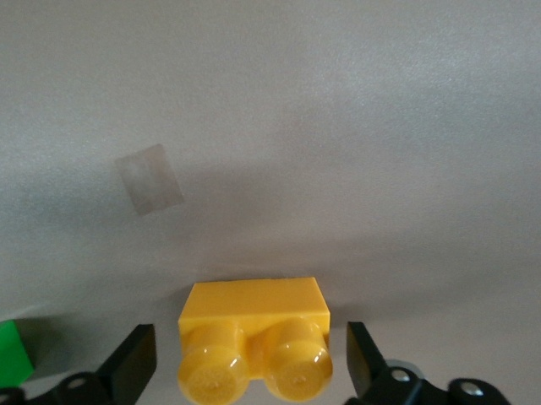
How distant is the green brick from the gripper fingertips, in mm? 118mm
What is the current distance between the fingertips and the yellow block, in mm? 28mm
